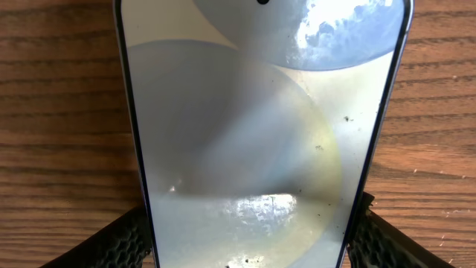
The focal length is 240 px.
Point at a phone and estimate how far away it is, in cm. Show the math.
Position in the image: (260, 75)
Edge pixels: (133, 134), (378, 134)
Span in the image = 378 − 133 = 245 px
Real span ≈ 7.6 cm
Depth = focal length × real span ÷ span in the image = 240 × 7.6 ÷ 245 = 7.4 cm
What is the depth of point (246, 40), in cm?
6.5
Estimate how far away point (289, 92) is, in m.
0.070
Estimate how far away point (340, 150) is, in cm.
7.7
